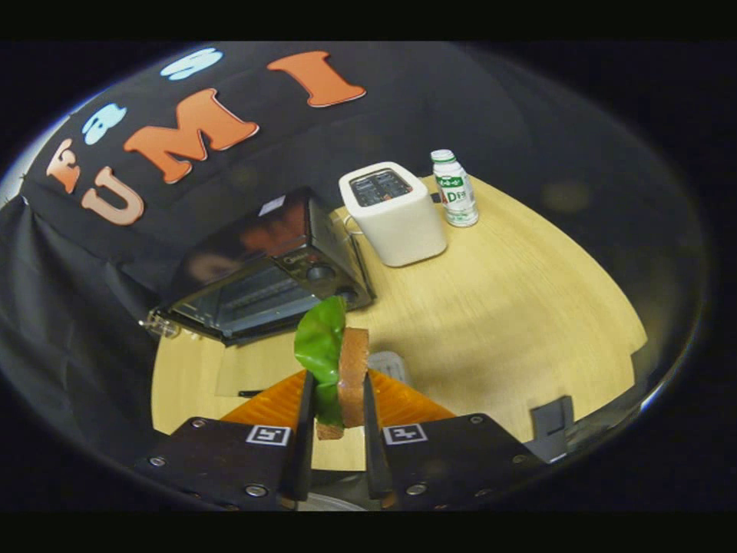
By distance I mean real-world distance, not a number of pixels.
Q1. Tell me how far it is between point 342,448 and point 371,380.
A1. approx. 25.5 centimeters

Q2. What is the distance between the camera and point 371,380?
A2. approx. 12.0 centimeters

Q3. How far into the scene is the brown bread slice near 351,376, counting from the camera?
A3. approx. 12.3 centimeters

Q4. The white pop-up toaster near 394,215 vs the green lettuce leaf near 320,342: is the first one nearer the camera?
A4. no

